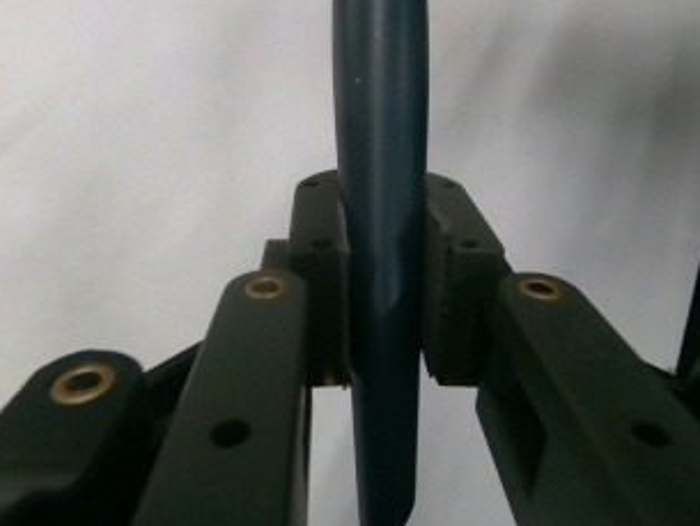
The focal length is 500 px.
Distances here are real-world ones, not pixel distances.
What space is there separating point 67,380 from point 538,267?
0.582 ft

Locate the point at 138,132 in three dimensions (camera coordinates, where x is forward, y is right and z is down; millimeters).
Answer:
(213, -91, -56)

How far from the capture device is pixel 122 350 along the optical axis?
0.559 ft

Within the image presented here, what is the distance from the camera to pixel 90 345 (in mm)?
170

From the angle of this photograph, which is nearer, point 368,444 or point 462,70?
point 368,444

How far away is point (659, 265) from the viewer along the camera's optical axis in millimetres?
207

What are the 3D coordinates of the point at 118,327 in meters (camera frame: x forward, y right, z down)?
(0.174, -0.081, 0.023)

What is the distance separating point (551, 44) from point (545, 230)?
0.119 m

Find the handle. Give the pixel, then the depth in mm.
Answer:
(382, 159), 88 mm

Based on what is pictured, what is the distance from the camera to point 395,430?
103mm

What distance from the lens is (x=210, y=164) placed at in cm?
20.9

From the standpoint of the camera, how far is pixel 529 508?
70 millimetres

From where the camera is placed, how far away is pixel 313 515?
15.3cm

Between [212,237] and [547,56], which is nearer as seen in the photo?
[212,237]

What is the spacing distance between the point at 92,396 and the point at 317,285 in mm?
38

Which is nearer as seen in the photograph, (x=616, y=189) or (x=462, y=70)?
(x=616, y=189)

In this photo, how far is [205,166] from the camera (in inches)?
8.19

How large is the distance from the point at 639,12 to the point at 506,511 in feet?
0.927
